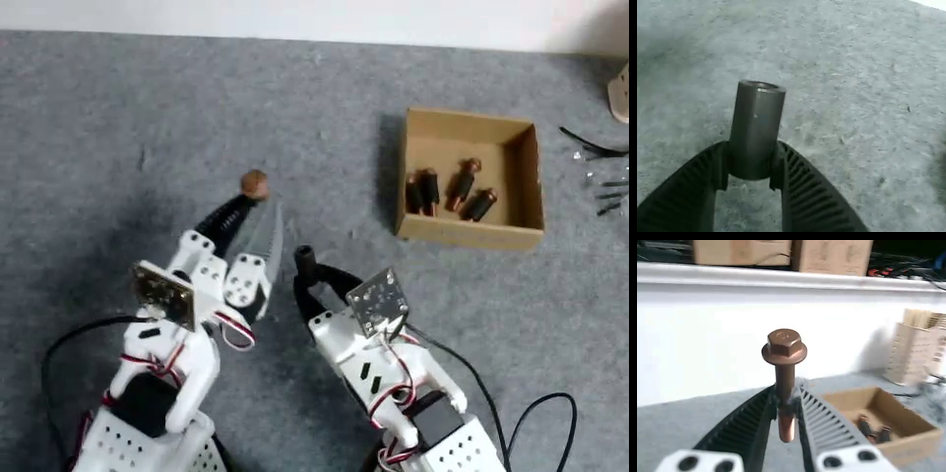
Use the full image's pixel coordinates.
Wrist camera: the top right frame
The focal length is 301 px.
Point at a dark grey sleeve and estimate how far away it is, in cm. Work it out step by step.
Pixel: (756, 126)
Edges: (731, 126), (777, 134)
Size in the image = sqrt((777 - 731)**2 + (134 - 126)**2) = 47 px
Actual size ~ 1.9 cm
Distance from the camera = focal length * actual size / size in the image = 301 * 1.9 / 47 = 12.2 cm
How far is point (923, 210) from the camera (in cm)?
19.8
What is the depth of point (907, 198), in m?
0.204
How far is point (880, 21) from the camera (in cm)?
37.5
